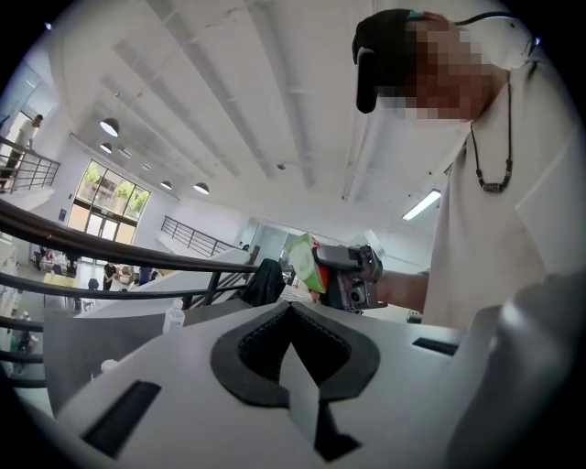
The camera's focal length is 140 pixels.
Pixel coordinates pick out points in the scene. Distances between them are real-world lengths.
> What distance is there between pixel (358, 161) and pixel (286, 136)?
1.650 m
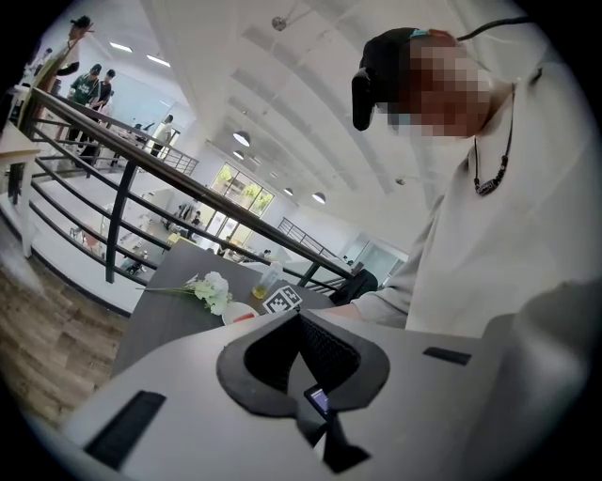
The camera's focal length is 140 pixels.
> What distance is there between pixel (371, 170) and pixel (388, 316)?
4.336 m
